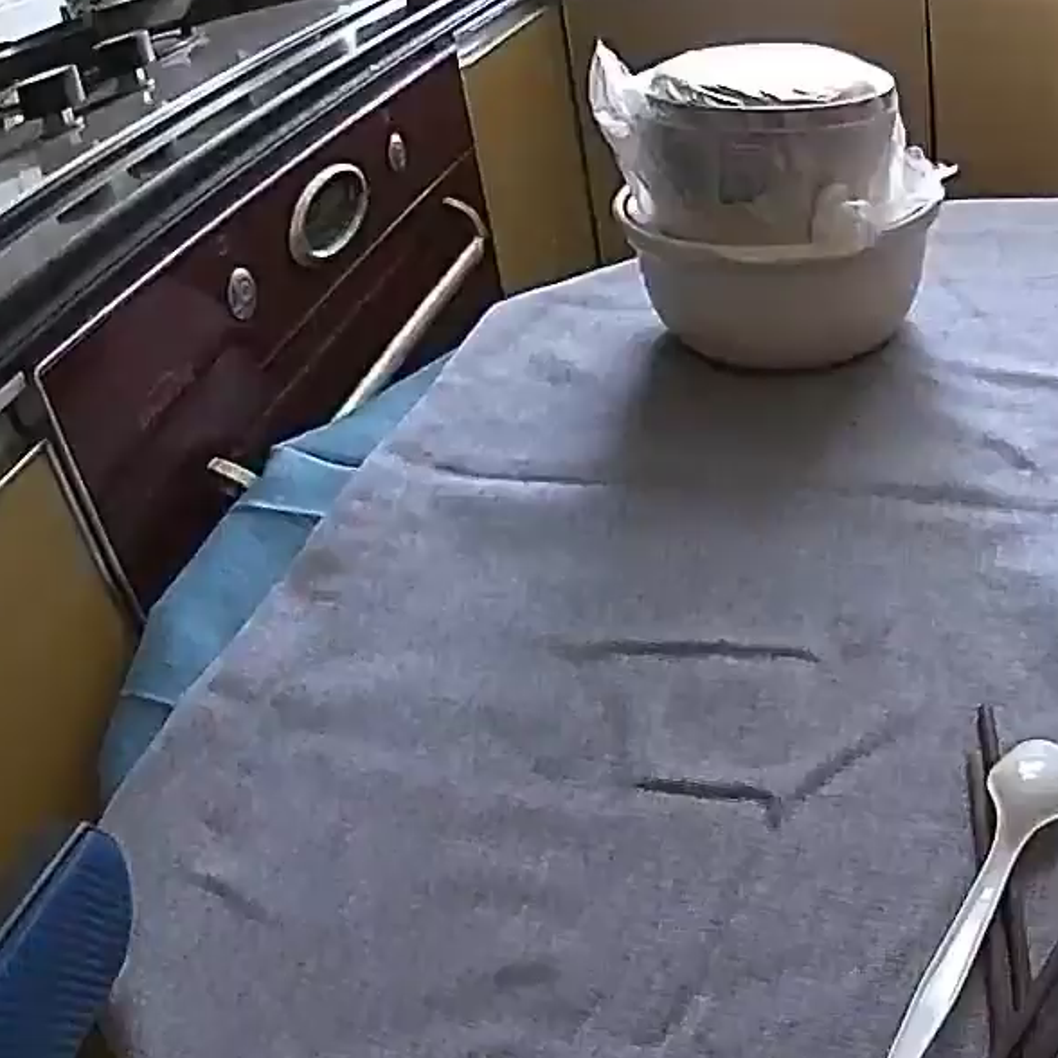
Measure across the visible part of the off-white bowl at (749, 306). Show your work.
Real span ≈ 14.8 cm
Edge pixels: (645, 278), (920, 278)
Apparent span = 920 − 645 = 275 px
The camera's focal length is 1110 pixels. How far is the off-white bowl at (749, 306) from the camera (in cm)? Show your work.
Distance from the camera = focal length × real span ÷ apparent span = 1110 × 14.8 ÷ 275 = 59.7 cm
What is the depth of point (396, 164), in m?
0.779
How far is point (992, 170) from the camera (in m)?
1.197
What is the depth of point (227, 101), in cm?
61.2
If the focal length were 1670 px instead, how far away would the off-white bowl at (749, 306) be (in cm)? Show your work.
Distance from the camera = focal length × real span ÷ apparent span = 1670 × 14.8 ÷ 275 = 89.9 cm
